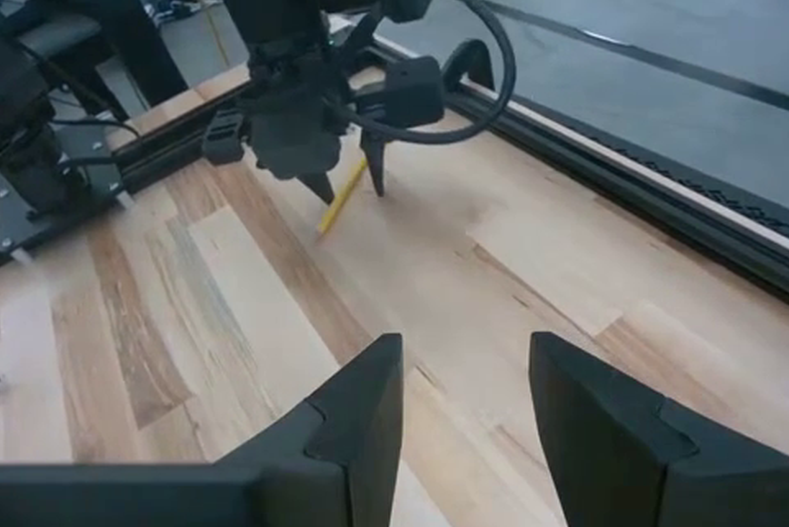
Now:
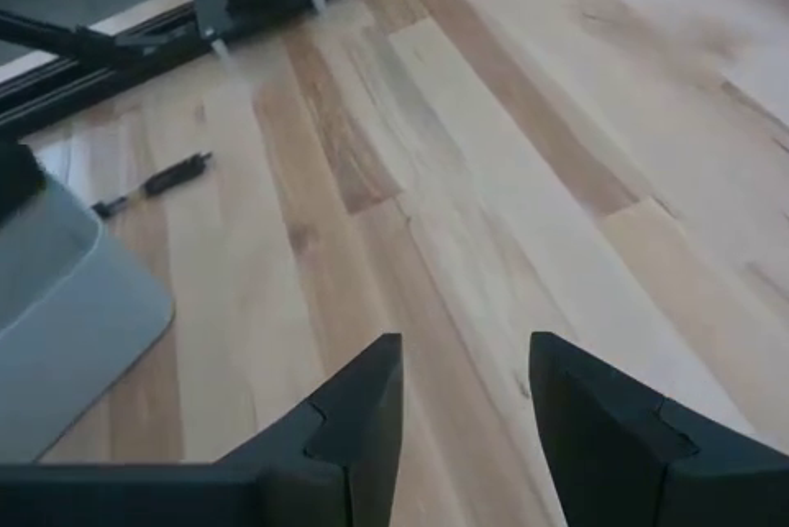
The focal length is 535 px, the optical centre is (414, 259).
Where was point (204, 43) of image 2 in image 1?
[2, 255]
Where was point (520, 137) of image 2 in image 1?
[304, 320]
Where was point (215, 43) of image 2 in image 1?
[15, 252]
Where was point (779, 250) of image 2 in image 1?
[522, 407]
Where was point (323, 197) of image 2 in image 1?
[114, 412]
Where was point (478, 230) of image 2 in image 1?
[261, 428]
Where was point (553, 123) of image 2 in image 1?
[333, 303]
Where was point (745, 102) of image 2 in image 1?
[492, 263]
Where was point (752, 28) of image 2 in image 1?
[495, 192]
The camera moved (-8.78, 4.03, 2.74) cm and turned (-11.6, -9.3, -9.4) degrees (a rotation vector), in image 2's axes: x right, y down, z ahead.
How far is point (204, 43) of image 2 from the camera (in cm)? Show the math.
Match in image 1: (2, 255)
Lens distortion: small
Without the rotation = (2, 255) rotated by (11.6, 9.3, 9.4) degrees = (129, 95)
Disparity in x = 129 - 204 = -75 px
Pixels from centre = 129 - 414 = -285 px
Depth = (focal length * move right - pixels from centre * move ahead) / disparity = (535 * (-8.78) - (-285) * 2.74) / (-75) = (-4697.3 - (-780.9)) / (-75) = -3916.4 / (-75) = 52.2 cm
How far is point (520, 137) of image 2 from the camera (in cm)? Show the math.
Match in image 1: (304, 320)
Lens distortion: small
Without the rotation = (304, 320) rotated by (11.6, 9.3, 9.4) degrees = (393, 200)
Disparity in x = 393 - 520 = -127 px
Pixels from centre = 393 - 414 = -21 px
Depth = (focal length * move right - pixels from centre * move ahead) / disparity = (535 * (-8.78) - (-21) * 2.74) / (-127) = (-4697.3 - (-57.54)) / (-127) = -4639.76 / (-127) = 36.5 cm
